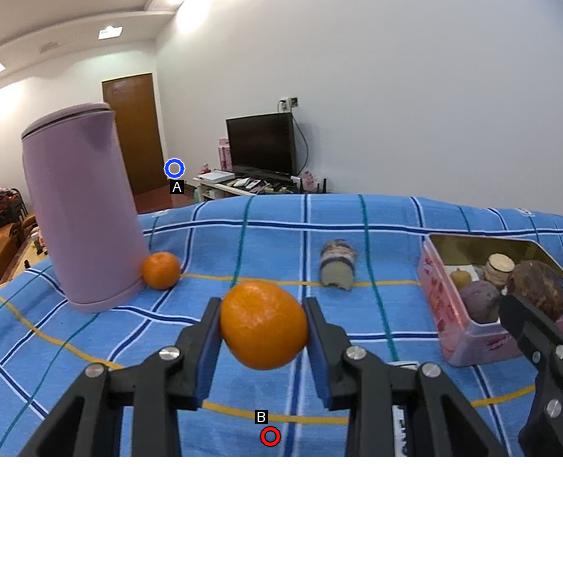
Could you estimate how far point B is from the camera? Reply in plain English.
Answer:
The distance from the camera to point B is 12.1 centimeters.
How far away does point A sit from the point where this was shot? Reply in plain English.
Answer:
Point A sits 386.7 centimeters from the camera.
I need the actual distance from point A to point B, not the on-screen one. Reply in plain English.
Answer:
Point B lies at a distance from point A of about 428.0 centimeters.
